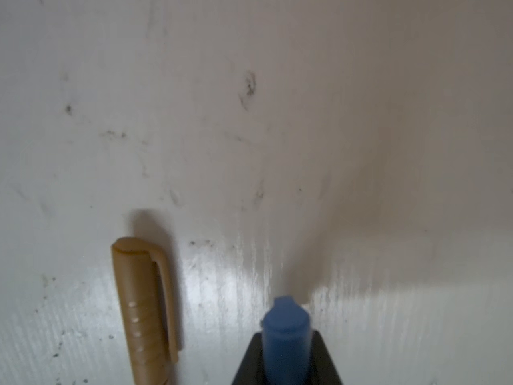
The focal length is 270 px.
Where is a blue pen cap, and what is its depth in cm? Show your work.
Position in the image: (288, 320)
Opposite edges: (265, 368), (308, 368)
Span in the image = 308 - 265 = 43 px
Physical span ≈ 1.2 cm
Distance from the camera = focal length · physical span / span in the image = 270 · 1.2 / 43 = 7.5 cm
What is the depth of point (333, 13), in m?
0.082
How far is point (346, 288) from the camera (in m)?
0.108
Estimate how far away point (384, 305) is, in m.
0.111
